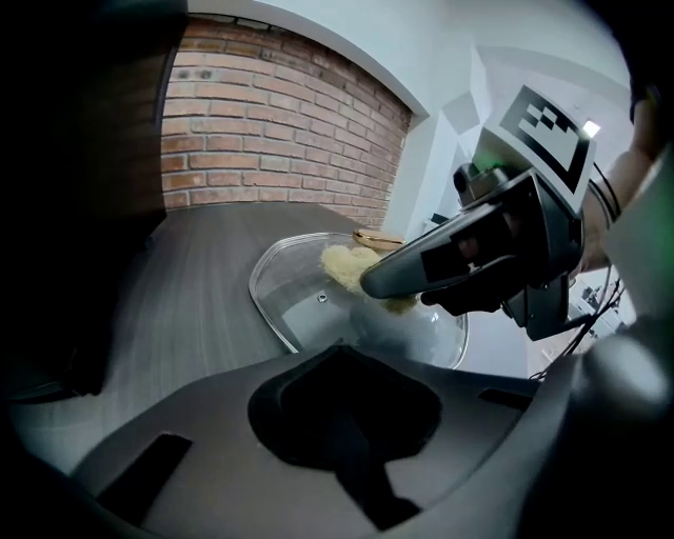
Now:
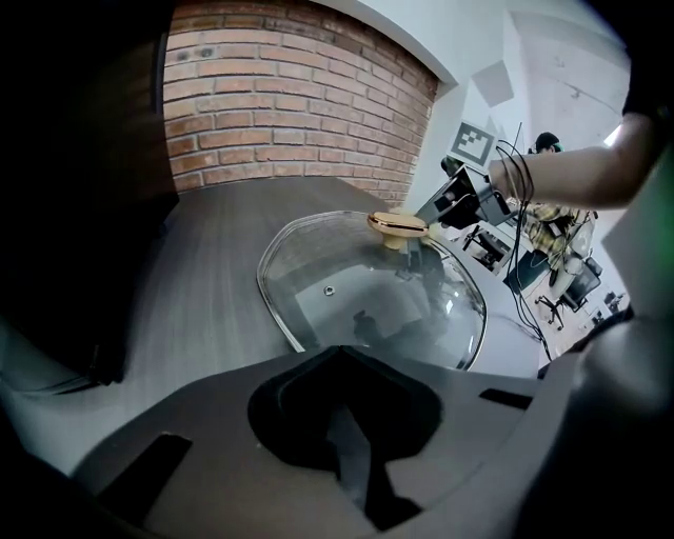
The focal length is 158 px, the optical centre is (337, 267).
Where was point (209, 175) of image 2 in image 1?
[195, 195]
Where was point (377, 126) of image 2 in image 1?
[356, 157]
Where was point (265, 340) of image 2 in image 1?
[260, 347]
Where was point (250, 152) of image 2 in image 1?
[237, 175]
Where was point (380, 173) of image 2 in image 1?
[359, 200]
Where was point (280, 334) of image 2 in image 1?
[275, 340]
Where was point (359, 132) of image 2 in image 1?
[340, 162]
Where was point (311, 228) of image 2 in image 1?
[298, 247]
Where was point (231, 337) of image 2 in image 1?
[223, 345]
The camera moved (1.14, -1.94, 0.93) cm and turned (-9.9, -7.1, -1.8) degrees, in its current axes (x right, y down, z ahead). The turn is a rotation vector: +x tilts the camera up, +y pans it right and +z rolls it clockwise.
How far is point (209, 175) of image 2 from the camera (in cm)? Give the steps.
In image 1: (195, 195)
Lens distortion: too large to triangulate
Estimated depth ≈ 39.6 cm
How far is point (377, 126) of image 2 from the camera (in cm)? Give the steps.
In image 1: (356, 157)
Lens distortion: too large to triangulate
Estimated depth ≈ 57.1 cm
